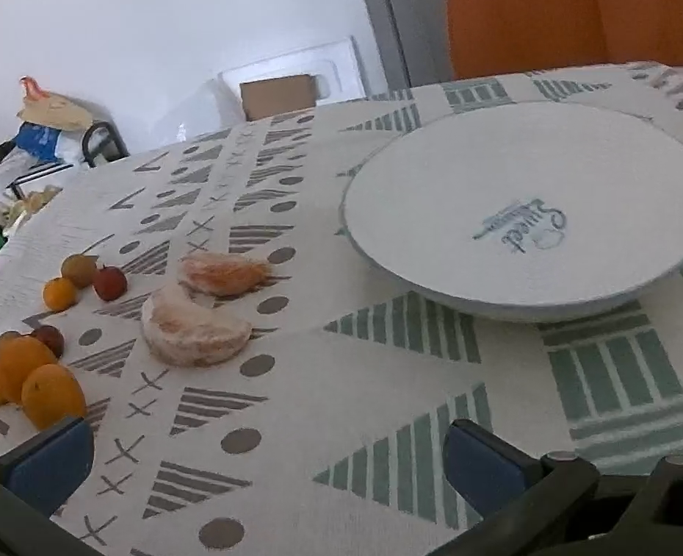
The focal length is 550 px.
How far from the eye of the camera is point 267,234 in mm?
371

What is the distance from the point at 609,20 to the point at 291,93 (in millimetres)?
1210

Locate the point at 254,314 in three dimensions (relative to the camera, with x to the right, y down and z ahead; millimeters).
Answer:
(-50, 21, 312)

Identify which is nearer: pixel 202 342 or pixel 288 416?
pixel 288 416

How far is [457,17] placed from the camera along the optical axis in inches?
25.83

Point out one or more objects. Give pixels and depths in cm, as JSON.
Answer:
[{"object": "peeled halves", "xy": [194, 326], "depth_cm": 28.7}, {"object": "bowl", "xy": [529, 216], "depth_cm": 31.2}]

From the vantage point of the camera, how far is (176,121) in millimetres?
1673

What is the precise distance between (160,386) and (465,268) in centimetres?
17.6

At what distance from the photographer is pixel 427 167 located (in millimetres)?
347

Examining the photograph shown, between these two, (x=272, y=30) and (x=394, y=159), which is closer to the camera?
(x=394, y=159)

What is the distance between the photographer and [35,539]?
57mm

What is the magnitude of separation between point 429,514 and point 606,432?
0.079 m

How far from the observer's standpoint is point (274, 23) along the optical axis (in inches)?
64.51

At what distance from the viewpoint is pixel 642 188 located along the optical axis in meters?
0.281

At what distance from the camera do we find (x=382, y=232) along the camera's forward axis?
299 mm

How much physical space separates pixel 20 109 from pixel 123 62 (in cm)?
52.9

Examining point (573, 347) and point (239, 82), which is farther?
point (239, 82)

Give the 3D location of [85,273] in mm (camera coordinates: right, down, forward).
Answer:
(-192, -4, 382)
